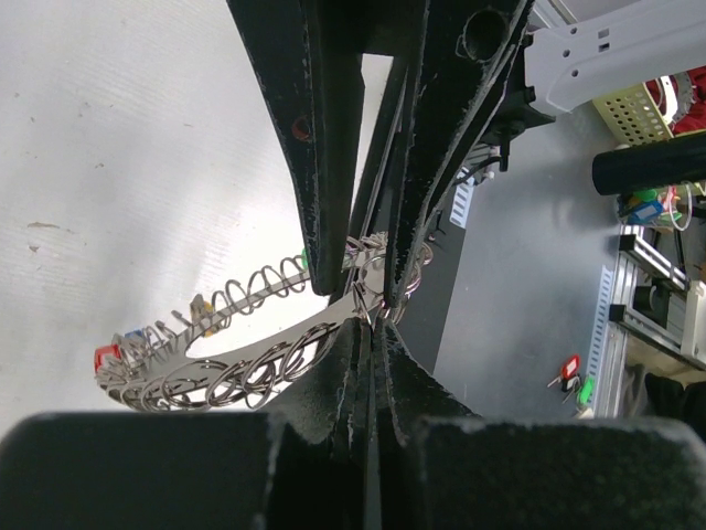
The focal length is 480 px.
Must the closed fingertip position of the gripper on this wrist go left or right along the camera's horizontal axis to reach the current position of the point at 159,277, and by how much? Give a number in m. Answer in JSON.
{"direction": "left", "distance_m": 0.153}

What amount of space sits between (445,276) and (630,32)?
0.29 meters

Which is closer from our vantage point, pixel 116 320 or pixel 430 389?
pixel 430 389

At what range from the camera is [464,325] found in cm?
57.1

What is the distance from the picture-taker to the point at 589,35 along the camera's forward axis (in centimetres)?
39.0

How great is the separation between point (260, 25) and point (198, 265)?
1.013ft

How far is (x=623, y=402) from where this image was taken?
3.023 ft

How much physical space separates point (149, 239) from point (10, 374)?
0.12 metres

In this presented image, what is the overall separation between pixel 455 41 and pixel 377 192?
40.9 centimetres

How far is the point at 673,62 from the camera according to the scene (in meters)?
0.35

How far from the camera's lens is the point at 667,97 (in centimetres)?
73.6

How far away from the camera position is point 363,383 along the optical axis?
3.66 inches

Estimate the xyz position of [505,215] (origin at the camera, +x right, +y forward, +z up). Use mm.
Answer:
(202, 623, 65)

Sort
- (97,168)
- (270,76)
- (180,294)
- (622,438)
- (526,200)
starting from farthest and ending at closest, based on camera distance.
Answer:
(526,200) → (180,294) → (97,168) → (270,76) → (622,438)

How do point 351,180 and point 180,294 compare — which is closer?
point 351,180

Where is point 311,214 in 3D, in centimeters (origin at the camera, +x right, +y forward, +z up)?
(-1.1, 12.7, 1.3)

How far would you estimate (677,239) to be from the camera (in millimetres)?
2960

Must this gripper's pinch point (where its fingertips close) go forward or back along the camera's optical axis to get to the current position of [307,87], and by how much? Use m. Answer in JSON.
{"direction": "back", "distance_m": 0.041}

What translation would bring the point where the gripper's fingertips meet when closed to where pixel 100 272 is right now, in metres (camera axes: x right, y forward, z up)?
(-0.185, 0.200, 0.015)

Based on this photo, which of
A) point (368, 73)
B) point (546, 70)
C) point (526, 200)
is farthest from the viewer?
point (526, 200)

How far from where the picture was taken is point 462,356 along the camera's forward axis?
56.7 centimetres

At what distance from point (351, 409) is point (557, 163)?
71.0 cm

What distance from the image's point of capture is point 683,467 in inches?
1.18

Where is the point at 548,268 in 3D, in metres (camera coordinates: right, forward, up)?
(0.284, 0.679, -0.006)

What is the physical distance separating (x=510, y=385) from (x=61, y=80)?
57.1 centimetres

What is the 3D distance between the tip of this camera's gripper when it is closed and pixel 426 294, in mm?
391

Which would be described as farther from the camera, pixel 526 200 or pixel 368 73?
pixel 526 200
